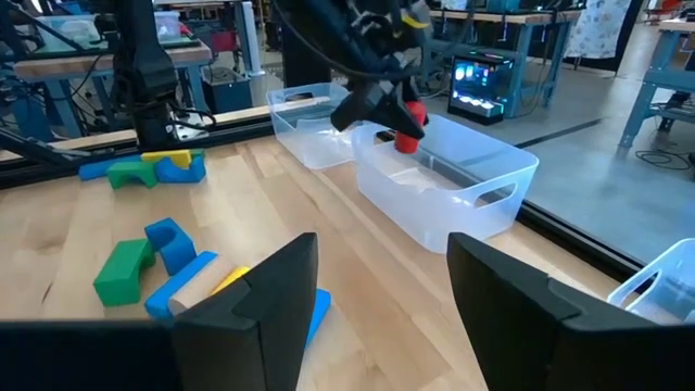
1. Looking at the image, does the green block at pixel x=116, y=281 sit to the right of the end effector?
nope
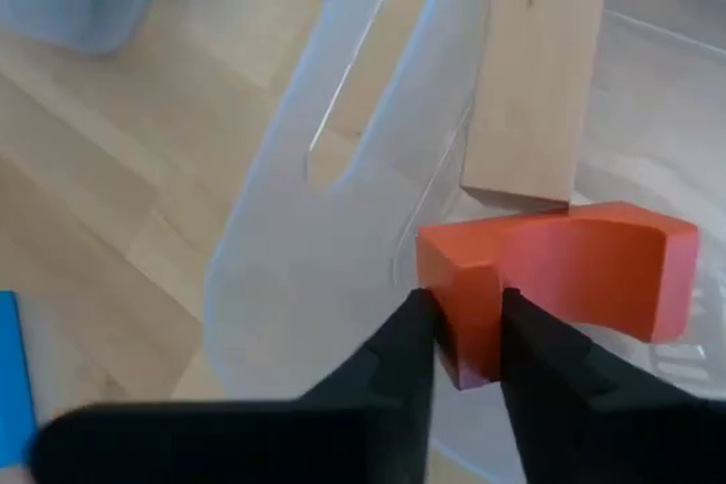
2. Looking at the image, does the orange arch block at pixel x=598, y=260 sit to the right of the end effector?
yep
